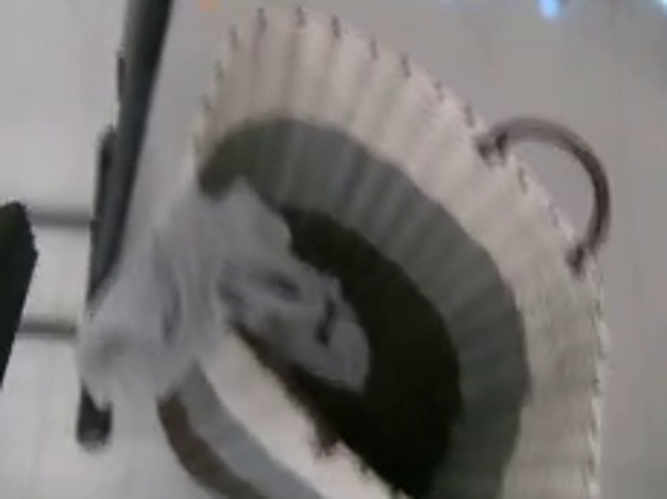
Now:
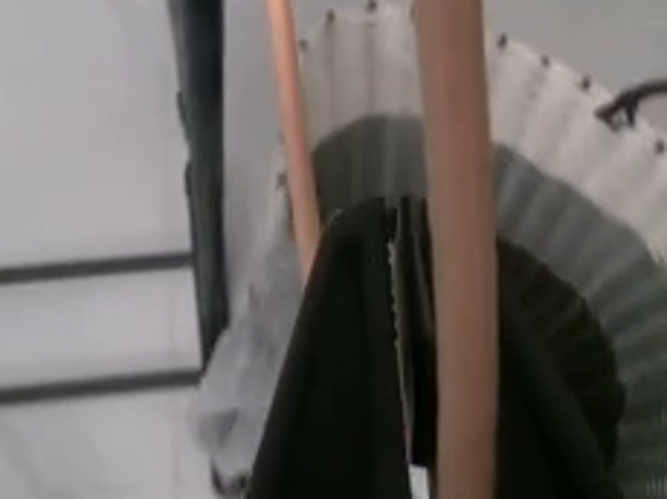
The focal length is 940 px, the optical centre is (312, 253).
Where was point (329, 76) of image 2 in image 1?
[252, 73]
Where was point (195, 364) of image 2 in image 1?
[77, 316]
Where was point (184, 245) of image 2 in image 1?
[86, 210]
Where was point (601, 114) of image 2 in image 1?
[479, 147]
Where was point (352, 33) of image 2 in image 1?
[279, 38]
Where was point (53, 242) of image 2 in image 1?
out of view
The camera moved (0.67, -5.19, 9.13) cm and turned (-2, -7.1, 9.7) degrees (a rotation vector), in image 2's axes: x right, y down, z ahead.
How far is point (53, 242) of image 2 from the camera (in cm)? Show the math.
In image 1: out of view, so can't triangulate
Estimated depth ~ 111.5 cm
